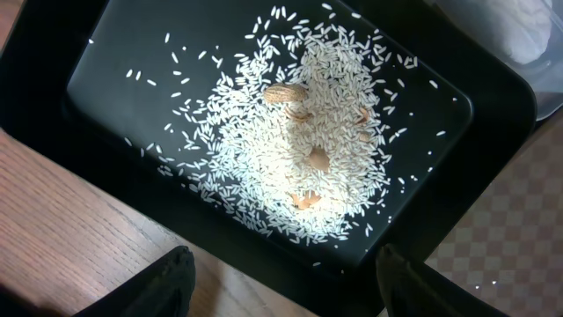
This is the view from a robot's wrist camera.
Compute the up-down displacement of the black tray @ [53, 97] from the gripper's pointing axis in the tool frame.
[a] down: 0.025 meters
[b] up: 0.025 meters
[b] up: 0.025 meters
can u tell if the black tray @ [53, 97] is left or right of gripper
[a] left
[b] right
[a] left
How far must I push the gripper forward so the fingertips line up with the black tray @ [53, 97]?
[a] 0.247 meters
[b] 0.120 meters
[b] 0.120 meters
